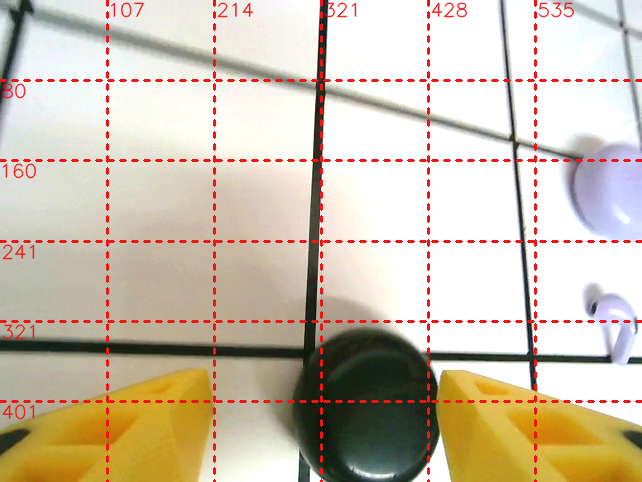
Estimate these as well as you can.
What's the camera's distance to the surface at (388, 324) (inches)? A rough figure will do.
Approximately 6 inches.

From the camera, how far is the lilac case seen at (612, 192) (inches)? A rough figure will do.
About 7 inches.

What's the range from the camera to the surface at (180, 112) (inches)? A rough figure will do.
I'd say 5 inches.

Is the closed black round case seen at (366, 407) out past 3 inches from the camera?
Yes.

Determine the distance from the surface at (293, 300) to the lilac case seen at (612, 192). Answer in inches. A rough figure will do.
Around 6 inches, point to point.

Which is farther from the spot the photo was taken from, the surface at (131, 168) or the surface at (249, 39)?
That's the surface at (249, 39).

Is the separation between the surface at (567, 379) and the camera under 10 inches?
Yes.

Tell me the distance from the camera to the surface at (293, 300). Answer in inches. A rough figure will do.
The surface at (293, 300) sits about 5 inches away.

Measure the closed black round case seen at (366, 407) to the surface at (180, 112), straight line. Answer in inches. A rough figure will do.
4 inches

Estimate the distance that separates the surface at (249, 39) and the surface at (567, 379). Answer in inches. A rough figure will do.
About 8 inches, straight-line.

